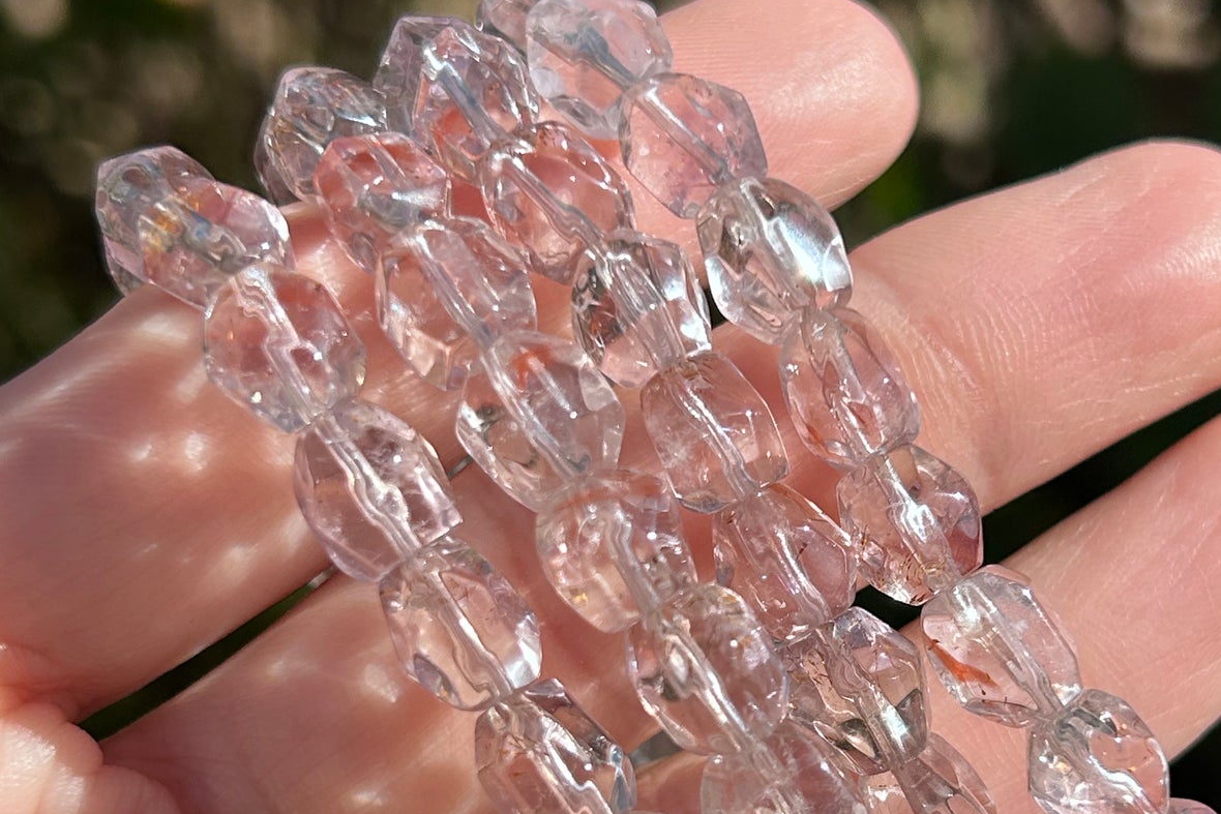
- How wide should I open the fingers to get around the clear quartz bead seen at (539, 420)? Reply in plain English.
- Something like 1.0 centimeters.
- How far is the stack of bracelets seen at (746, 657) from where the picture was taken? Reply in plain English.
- Close to 17.5 centimeters.
